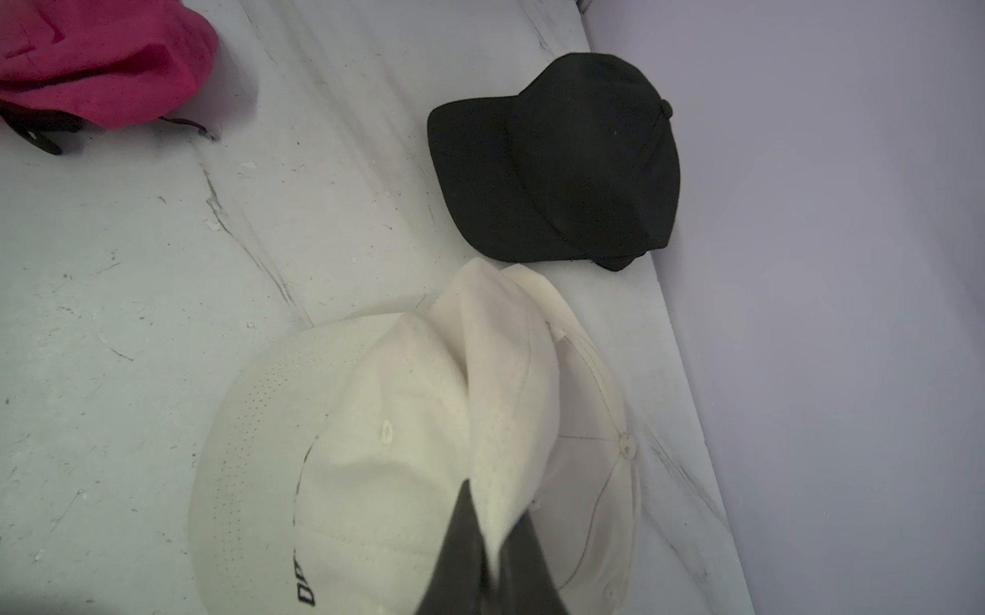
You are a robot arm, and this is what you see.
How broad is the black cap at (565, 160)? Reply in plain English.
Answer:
I'd say 0.207 metres.
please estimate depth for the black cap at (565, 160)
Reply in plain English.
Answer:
Maybe 0.294 metres.
